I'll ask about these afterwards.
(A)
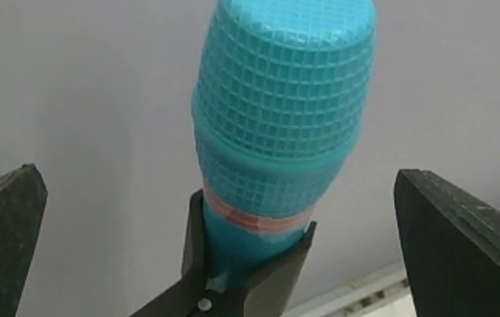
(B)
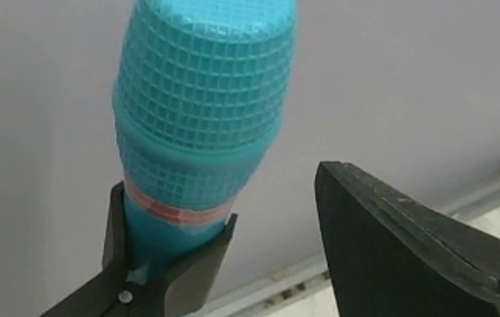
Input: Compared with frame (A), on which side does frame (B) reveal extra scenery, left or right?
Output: right
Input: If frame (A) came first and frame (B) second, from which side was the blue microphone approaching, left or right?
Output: right
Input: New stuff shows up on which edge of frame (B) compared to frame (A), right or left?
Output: right
